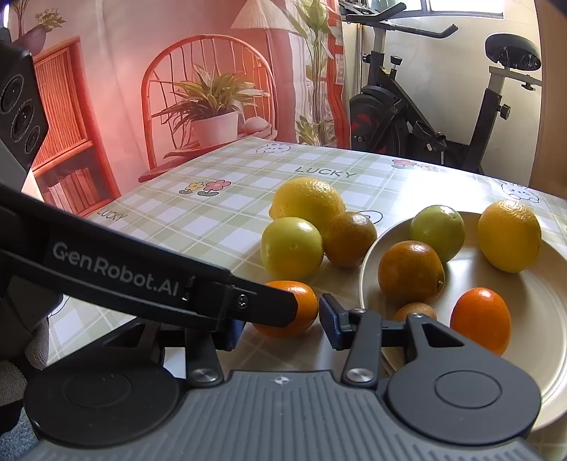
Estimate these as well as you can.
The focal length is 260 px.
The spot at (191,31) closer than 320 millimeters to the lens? no
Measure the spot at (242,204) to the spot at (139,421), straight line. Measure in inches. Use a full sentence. Taking depth into account, the spot at (242,204) and the spot at (139,421) are 11.2 inches apart.
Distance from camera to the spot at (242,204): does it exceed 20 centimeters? yes
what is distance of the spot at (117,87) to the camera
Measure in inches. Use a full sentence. From the lens, the spot at (117,87) is about 18.7 inches away.
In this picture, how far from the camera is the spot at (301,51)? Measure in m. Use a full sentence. The z-distance from the camera to the spot at (301,51) is 0.755 meters.
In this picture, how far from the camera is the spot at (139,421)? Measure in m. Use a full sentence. Along the camera's viewing axis, the spot at (139,421) is 0.038 meters out.
